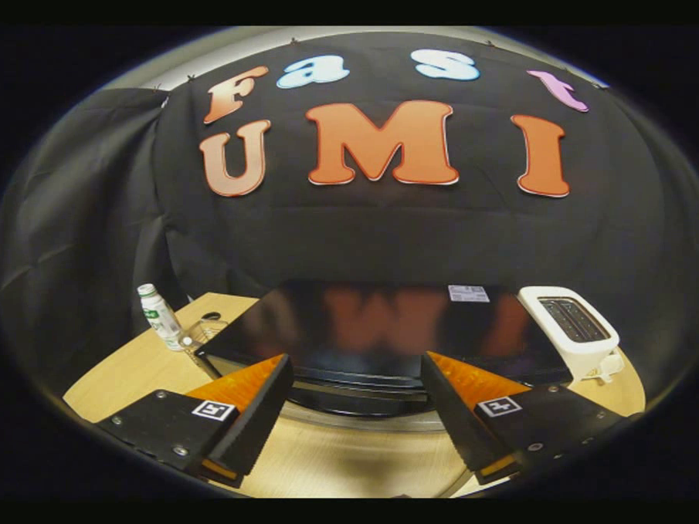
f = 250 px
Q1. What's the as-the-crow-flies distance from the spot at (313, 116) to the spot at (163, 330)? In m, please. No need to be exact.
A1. 0.72 m

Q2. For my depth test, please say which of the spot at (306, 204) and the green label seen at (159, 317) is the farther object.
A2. the spot at (306, 204)

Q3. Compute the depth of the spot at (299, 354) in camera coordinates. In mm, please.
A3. 225 mm

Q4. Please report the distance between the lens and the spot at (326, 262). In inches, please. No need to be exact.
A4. 30 in

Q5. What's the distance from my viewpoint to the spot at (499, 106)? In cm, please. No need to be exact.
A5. 45 cm

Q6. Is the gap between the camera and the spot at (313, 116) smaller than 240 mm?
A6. no

